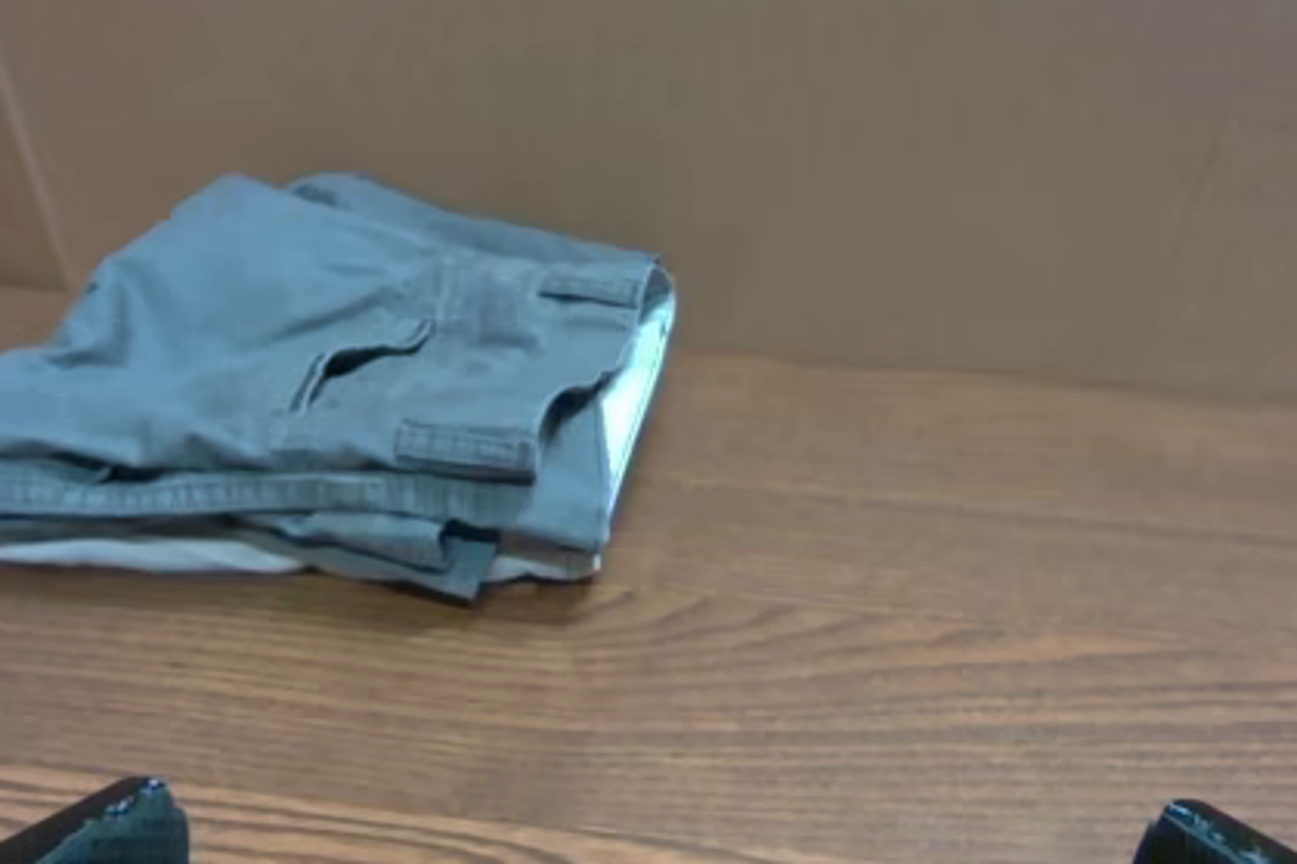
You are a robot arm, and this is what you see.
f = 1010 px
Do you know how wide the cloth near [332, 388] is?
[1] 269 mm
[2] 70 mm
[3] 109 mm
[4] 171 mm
1
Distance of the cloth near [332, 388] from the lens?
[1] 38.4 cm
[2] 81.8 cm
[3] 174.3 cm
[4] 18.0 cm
1
